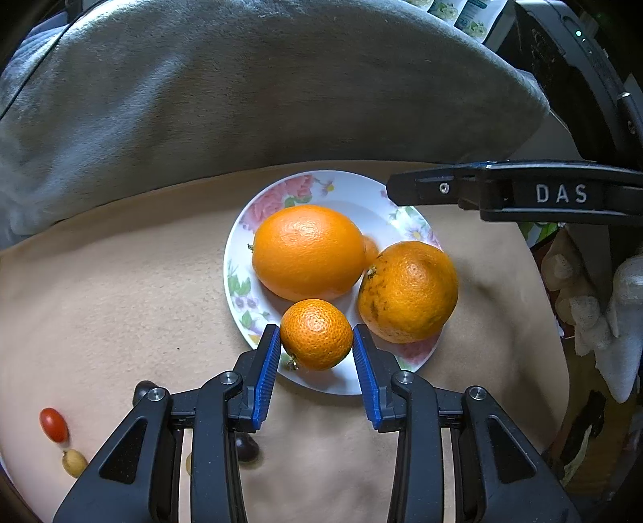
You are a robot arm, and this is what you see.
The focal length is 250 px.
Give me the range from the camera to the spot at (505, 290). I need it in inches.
9.5 in
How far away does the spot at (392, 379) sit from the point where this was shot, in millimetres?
75 mm
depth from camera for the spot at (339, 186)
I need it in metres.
0.212 m
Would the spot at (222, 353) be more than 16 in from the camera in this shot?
no
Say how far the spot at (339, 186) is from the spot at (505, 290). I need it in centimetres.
23.7 cm
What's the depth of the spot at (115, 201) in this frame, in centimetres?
16.6 cm
